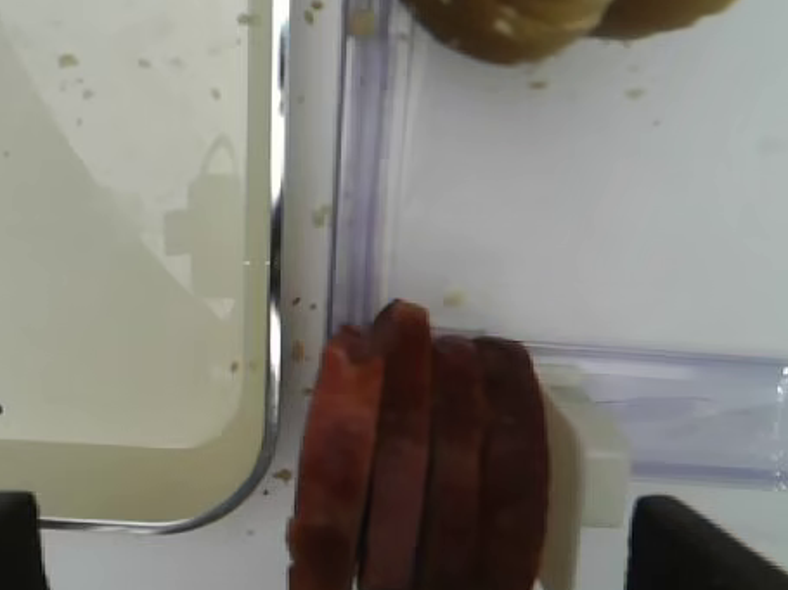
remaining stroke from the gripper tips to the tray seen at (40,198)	101 mm
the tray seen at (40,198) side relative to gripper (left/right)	left
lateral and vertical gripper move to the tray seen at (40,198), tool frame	70 mm left, 28 mm up
